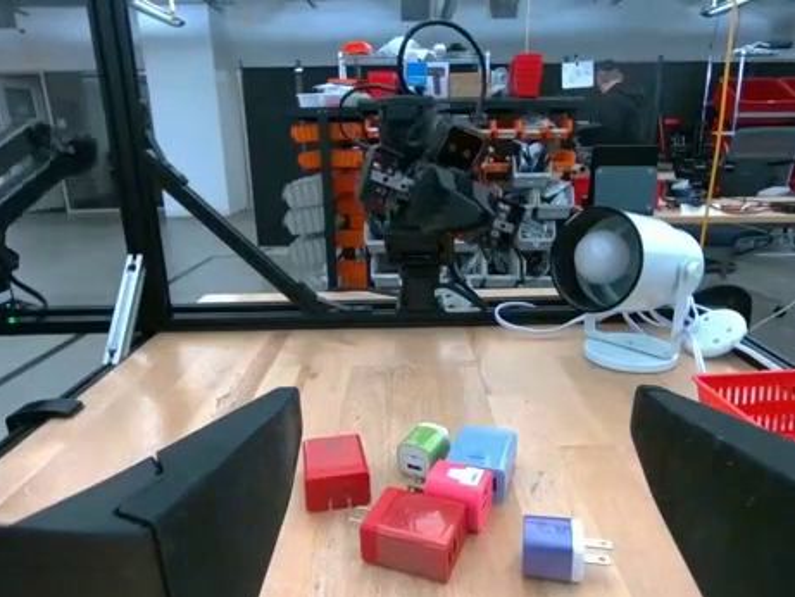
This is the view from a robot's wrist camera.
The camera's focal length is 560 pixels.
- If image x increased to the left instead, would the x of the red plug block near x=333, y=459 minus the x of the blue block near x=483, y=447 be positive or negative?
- Positive.
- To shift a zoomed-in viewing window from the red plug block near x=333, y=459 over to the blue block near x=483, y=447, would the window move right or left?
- Right.
